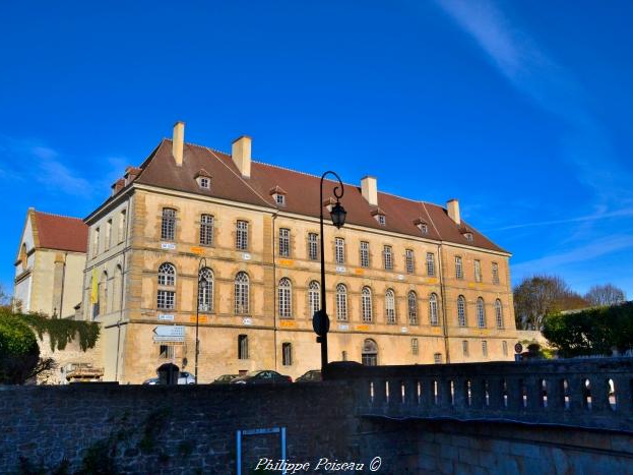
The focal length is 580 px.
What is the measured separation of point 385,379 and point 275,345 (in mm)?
21539

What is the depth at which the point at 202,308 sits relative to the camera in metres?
33.0

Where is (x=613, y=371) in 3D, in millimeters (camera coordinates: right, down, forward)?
(4926, 2227, 9643)

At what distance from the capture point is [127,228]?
32841 millimetres

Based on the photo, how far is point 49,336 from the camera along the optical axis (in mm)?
32539

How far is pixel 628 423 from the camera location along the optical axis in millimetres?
9268

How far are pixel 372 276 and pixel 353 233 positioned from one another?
134 inches

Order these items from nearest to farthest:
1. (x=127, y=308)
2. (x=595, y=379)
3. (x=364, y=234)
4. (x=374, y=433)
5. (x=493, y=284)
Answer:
(x=595, y=379) < (x=374, y=433) < (x=127, y=308) < (x=364, y=234) < (x=493, y=284)

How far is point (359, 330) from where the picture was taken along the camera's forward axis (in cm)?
4012

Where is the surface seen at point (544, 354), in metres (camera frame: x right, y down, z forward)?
(20.07, 10.30, 51.23)

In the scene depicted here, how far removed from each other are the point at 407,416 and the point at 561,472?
12.4ft

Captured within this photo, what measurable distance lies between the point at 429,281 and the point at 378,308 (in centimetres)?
648

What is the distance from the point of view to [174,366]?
16370 millimetres

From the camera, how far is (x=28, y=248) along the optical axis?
49.2 metres

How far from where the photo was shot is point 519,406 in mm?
11138

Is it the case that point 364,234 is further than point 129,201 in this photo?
Yes

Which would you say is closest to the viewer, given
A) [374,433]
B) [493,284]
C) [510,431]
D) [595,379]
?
[595,379]

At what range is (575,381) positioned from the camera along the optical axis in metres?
10.2

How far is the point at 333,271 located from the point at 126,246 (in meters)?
14.1

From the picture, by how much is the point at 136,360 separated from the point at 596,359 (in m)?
25.2

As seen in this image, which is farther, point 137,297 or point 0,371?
point 137,297

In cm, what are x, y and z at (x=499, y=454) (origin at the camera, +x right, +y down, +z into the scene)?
(384, 454, 1219)
